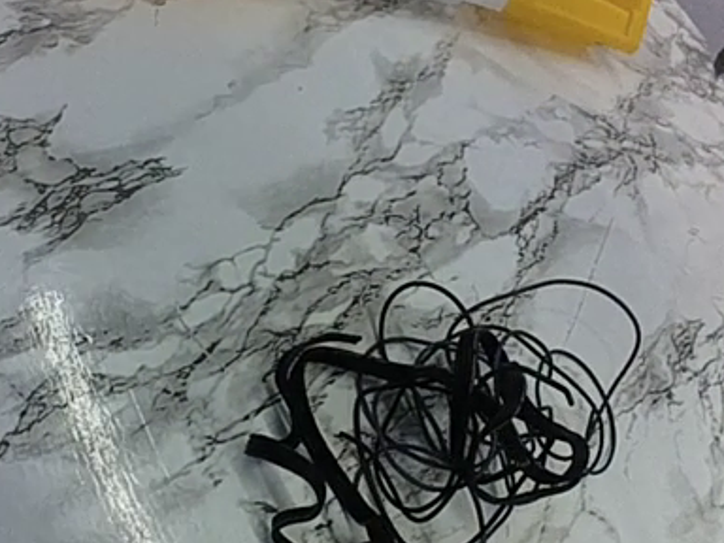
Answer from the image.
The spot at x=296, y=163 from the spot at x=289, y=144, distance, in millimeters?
10mm or so.
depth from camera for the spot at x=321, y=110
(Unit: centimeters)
29.3cm, roughly.
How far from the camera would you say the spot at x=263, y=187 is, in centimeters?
The camera is 26.2cm from the spot at x=263, y=187.
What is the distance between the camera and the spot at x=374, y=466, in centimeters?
The depth is 22.9cm.
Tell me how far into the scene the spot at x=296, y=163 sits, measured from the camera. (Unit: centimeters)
27.4cm or so.
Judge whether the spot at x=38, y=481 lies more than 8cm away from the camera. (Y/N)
Y
